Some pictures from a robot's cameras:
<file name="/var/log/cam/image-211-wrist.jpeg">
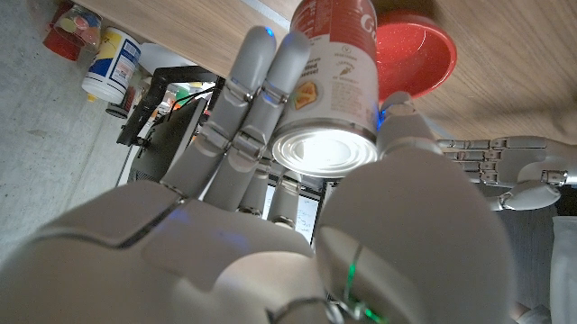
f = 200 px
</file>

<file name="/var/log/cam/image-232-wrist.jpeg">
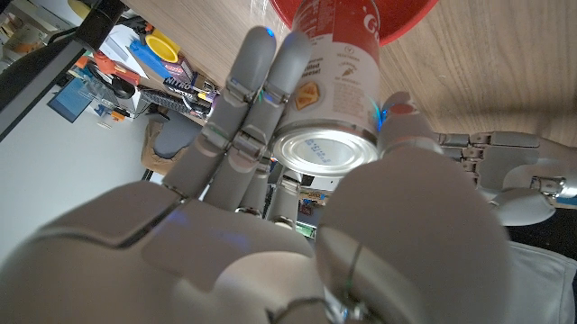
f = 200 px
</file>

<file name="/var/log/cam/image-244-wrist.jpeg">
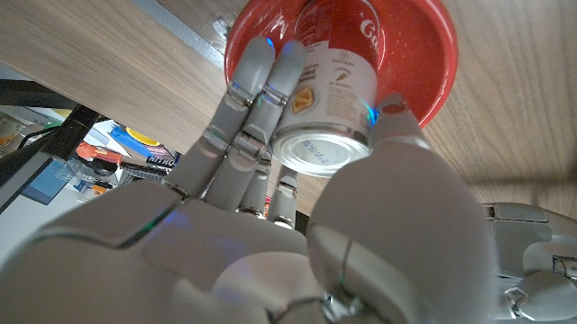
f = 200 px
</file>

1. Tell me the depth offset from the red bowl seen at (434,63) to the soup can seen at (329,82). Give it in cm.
approx. -2.4 cm
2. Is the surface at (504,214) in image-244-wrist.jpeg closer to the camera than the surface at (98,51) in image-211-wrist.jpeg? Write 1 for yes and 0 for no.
1
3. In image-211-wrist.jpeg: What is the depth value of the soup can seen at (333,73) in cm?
approx. 10.3 cm
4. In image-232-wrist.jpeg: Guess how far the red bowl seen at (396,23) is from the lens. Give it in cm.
approx. 19.4 cm
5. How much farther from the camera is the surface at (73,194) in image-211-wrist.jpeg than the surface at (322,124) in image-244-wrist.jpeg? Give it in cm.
103.3 cm
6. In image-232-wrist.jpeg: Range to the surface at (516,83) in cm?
approx. 26.0 cm
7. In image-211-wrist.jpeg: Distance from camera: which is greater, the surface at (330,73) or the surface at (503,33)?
the surface at (503,33)
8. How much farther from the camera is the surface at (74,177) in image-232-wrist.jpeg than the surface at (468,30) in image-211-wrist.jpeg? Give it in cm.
124.8 cm
